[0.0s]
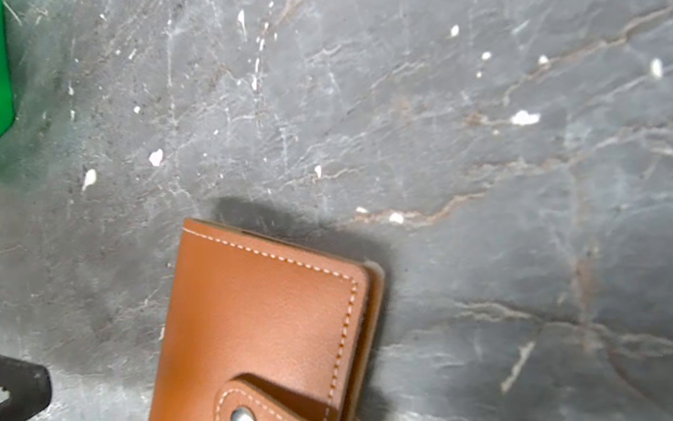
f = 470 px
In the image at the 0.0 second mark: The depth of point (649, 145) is 118 mm.
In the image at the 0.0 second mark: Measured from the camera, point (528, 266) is 125 mm away.
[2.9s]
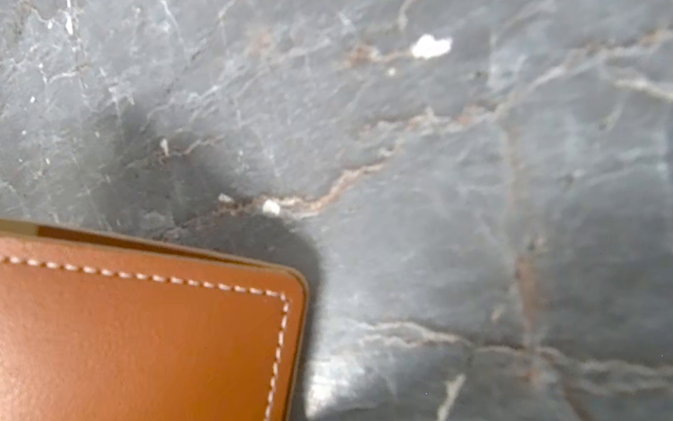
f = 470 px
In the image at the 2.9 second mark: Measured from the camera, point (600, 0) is 77 mm away.
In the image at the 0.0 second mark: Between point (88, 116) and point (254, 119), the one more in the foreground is point (254, 119).
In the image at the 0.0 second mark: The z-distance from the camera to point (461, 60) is 141 mm.
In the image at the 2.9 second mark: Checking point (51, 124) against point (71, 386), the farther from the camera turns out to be point (51, 124).
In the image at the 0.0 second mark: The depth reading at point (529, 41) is 133 mm.
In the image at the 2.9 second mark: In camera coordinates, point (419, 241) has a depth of 87 mm.
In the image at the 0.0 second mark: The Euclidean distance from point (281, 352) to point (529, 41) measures 104 mm.
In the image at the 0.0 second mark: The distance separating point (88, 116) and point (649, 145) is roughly 228 mm.
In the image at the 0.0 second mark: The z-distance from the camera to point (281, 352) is 137 mm.
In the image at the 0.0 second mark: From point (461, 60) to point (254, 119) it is 74 mm.
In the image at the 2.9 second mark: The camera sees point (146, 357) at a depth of 78 mm.
